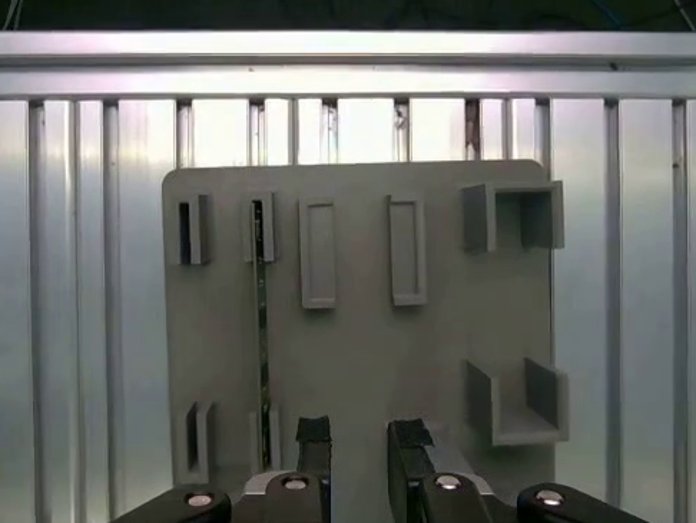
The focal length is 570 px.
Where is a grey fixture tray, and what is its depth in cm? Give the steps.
Pixel: (388, 303)
Edge pixels: (170, 367), (550, 356)
Size in the image = sqrt((550 - 170)^2 + (367 - 356)^2) = 380 px
Physical size ≈ 20.5 cm
Distance = focal length * physical size / size in the image = 570 * 20.5 / 380 = 30.8 cm
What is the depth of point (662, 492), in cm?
31.8
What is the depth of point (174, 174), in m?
0.30
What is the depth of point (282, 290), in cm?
30.2
